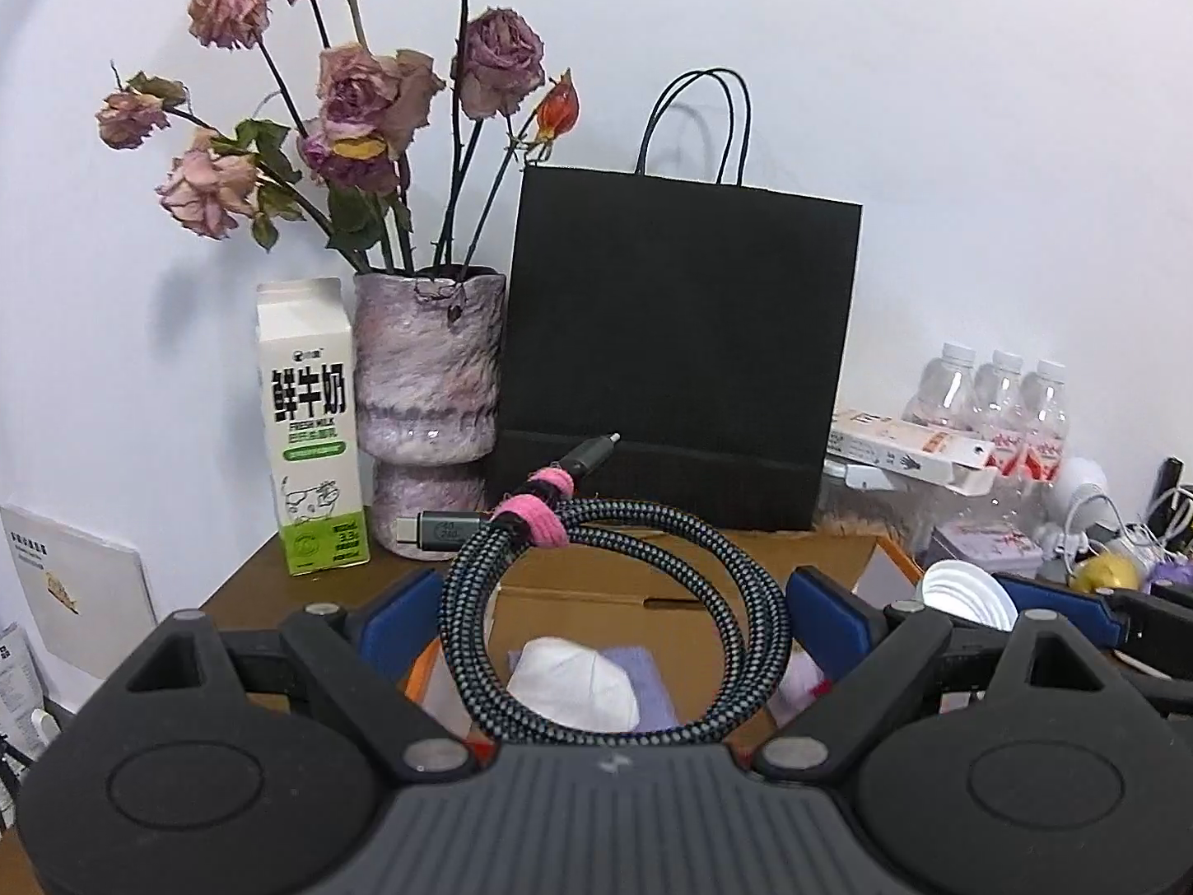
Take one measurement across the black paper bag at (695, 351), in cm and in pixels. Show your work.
True size ≈ 25.0 cm
Edge pixels: (506, 329), (839, 369)
Apparent size = √((839 - 506)² + (369 - 329)²) = 335 px
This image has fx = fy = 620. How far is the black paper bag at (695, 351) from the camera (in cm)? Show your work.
Depth = focal length × true size / apparent size = 620 × 25.0 / 335 = 46.3 cm
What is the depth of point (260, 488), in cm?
62.3
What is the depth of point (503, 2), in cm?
46.6
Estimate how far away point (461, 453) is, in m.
0.473
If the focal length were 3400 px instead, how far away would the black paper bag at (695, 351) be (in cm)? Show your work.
Depth = focal length × true size / apparent size = 3400 × 25.0 / 335 = 253.7 cm
